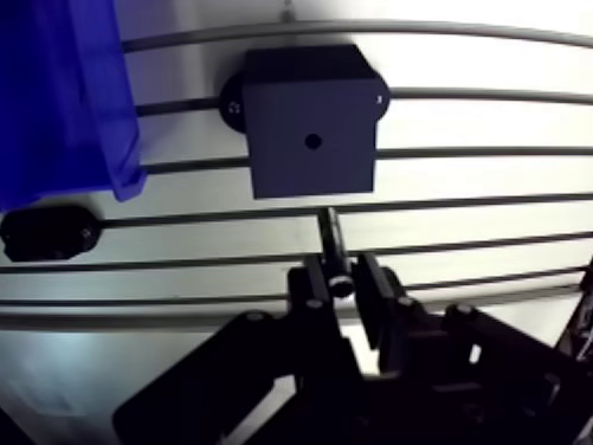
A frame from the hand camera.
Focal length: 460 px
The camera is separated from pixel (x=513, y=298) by 45.1cm.
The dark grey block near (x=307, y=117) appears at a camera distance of 24.7cm.
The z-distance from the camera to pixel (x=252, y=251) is 39.6cm.
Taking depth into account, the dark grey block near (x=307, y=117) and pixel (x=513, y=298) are 33.9cm apart.
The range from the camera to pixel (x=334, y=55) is 27.0cm.
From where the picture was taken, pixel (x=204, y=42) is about 28.4cm away.
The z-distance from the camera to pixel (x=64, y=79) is 28.7cm.
